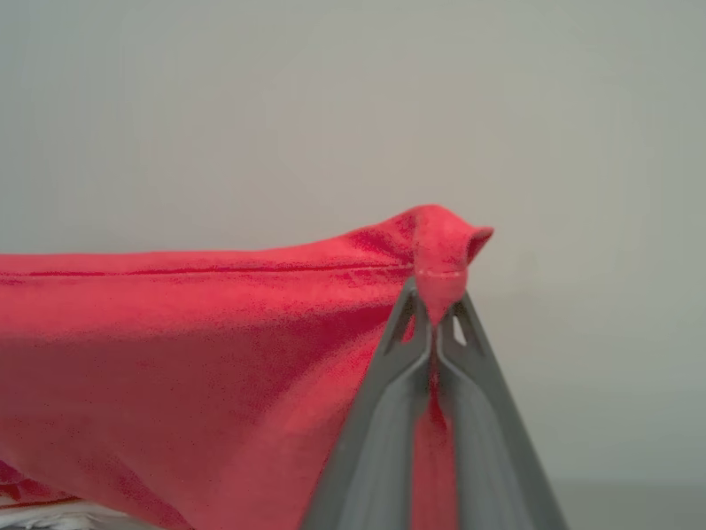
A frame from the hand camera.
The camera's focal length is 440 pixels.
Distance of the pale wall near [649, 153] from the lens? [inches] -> 8.5
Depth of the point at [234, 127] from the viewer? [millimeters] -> 272
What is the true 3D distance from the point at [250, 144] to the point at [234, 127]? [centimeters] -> 1.3
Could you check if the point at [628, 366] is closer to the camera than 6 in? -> No
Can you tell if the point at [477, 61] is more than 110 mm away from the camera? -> Yes
